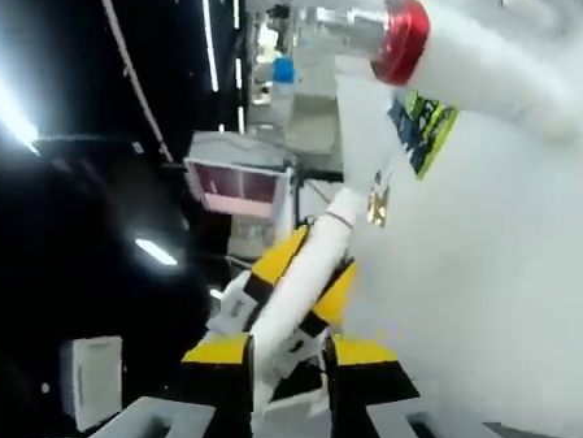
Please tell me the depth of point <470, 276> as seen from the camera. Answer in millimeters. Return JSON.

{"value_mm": 197}

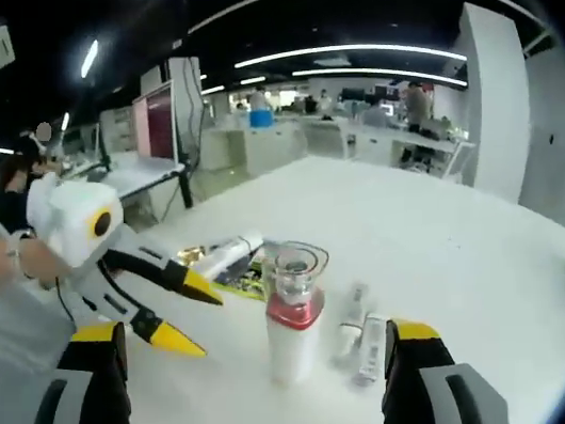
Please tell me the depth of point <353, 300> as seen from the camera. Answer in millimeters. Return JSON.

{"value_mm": 275}

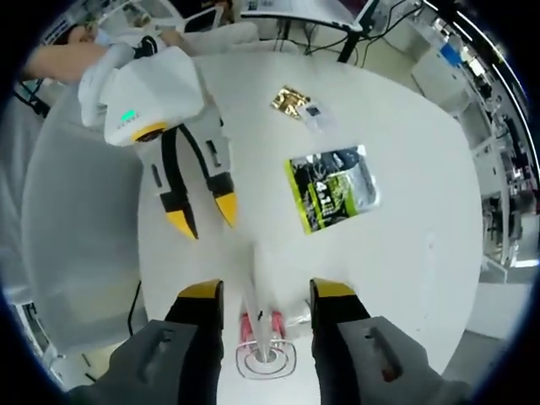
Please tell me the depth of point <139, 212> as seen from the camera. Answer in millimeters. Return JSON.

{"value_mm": 245}

